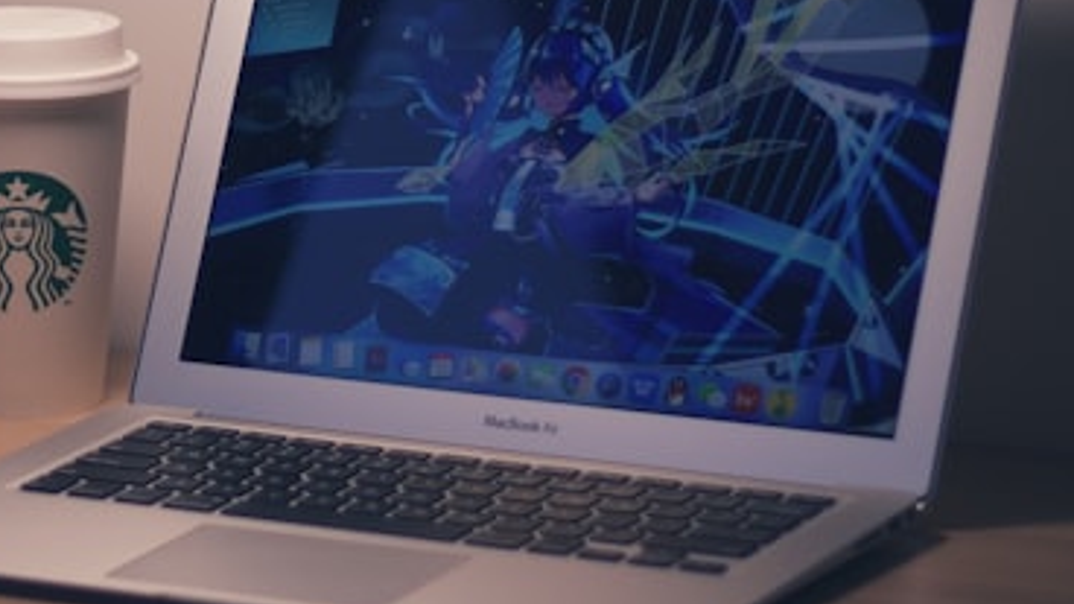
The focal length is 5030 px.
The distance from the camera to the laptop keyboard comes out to 1.85 meters.
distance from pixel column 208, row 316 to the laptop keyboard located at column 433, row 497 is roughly 0.16 meters
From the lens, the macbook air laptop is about 1.93 meters away.
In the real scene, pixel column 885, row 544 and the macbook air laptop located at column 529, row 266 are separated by 0.18 meters, point to point.
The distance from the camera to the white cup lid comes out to 1.97 meters.
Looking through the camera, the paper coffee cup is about 1.98 meters away.
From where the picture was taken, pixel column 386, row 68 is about 1.98 meters away.
